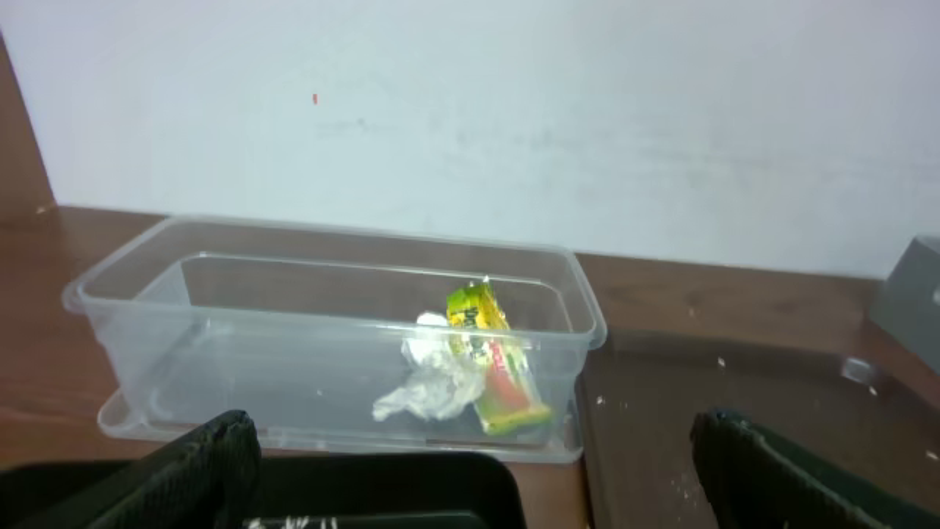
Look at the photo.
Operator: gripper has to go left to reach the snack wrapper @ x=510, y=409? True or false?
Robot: False.
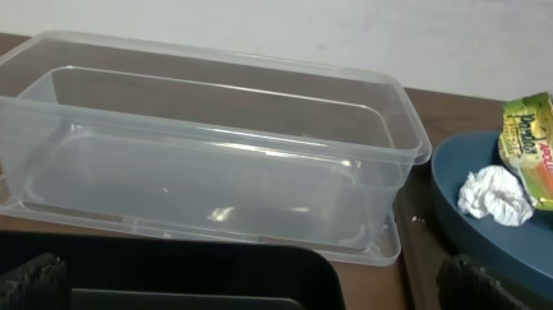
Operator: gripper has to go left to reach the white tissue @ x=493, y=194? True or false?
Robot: False.
